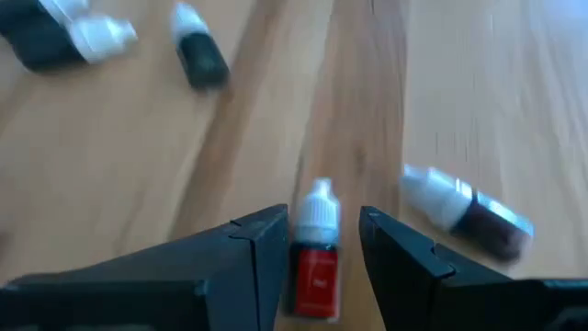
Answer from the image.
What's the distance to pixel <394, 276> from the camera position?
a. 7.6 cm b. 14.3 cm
a
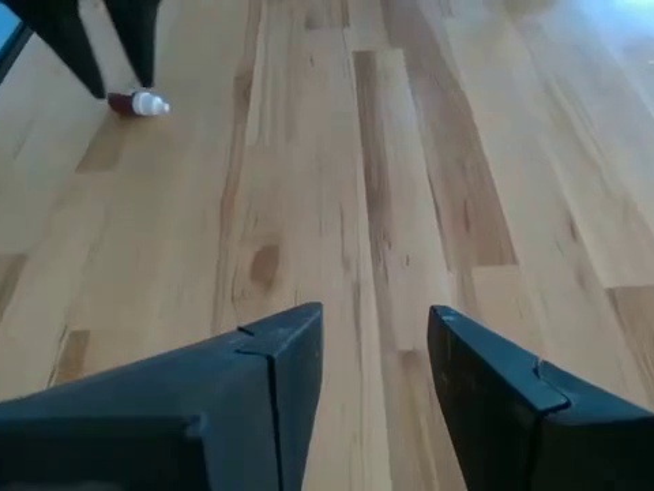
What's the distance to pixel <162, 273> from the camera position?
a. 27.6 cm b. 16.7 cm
a
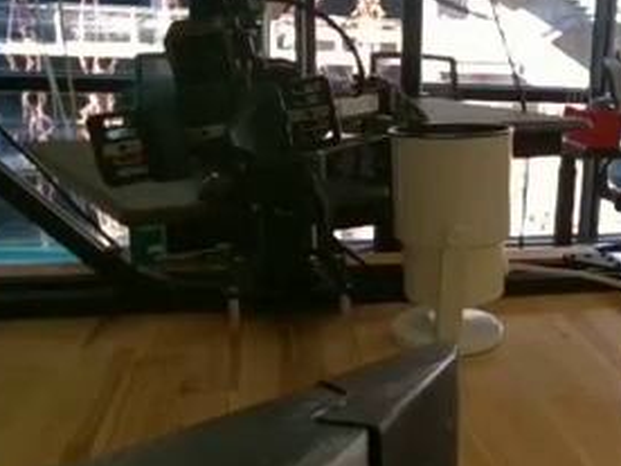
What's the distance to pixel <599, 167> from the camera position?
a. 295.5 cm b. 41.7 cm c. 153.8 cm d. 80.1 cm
a
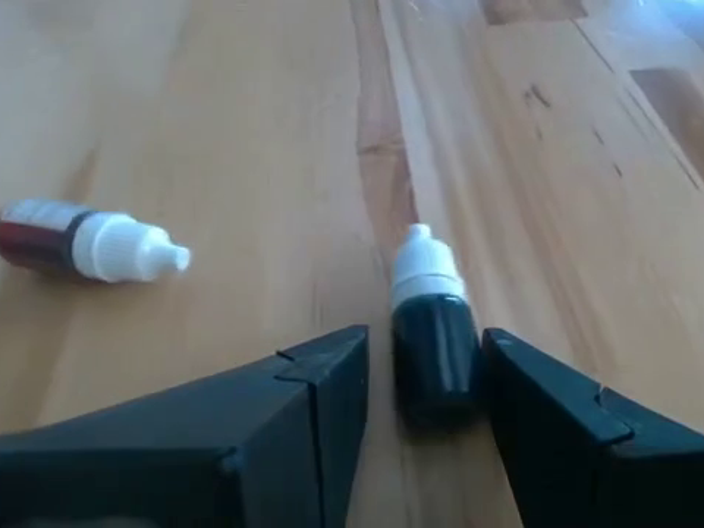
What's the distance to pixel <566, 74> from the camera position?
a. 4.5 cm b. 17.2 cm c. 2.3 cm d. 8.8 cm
b
